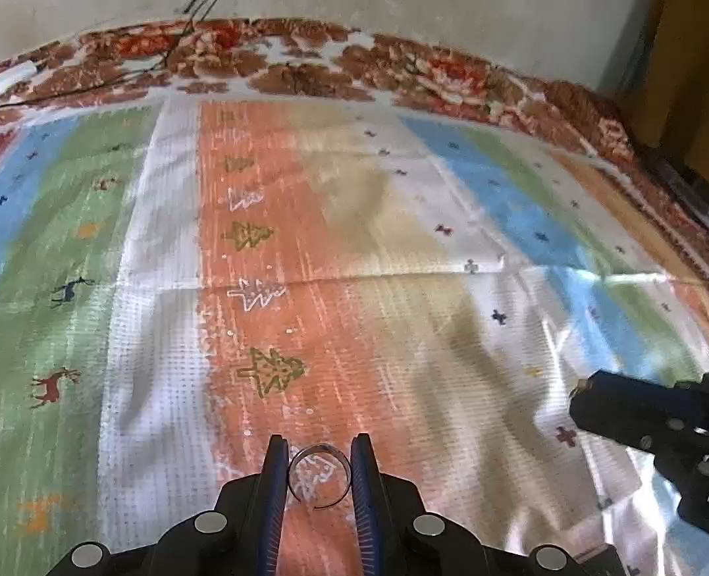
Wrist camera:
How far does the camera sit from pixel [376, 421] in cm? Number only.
23.4
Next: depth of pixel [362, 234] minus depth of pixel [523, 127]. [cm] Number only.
-48.4
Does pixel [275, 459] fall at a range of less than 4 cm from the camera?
no
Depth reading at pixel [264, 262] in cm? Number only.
31.5
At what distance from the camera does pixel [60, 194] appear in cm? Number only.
33.2
